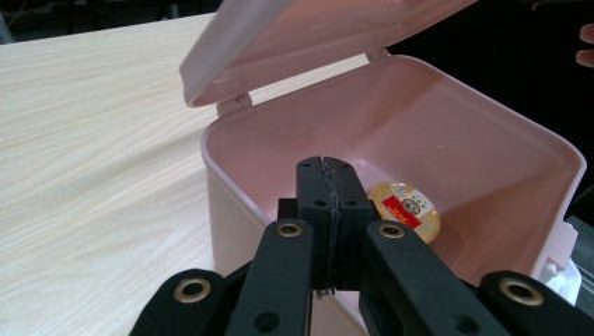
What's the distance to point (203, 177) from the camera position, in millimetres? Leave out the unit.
296
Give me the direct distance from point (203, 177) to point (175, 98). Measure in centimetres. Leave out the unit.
13.2
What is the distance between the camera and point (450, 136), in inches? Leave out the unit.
10.7
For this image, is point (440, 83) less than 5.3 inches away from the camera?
No.
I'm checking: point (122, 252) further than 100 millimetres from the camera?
Yes.
